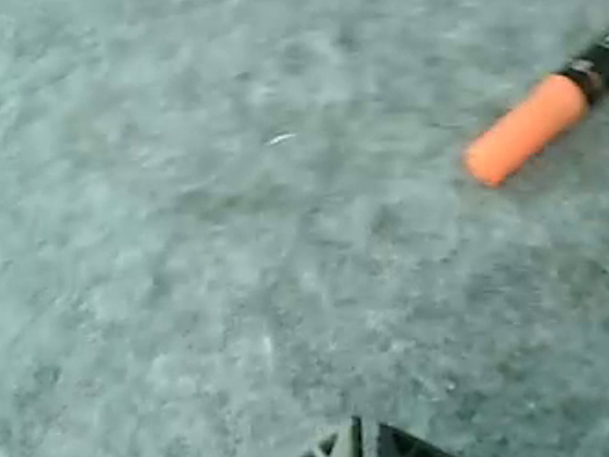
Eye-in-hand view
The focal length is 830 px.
(1) Let me know the depth of the orange cap at [556, 104]. I need it in centimeters. Roughly is fine.
Solution: Roughly 15 centimetres
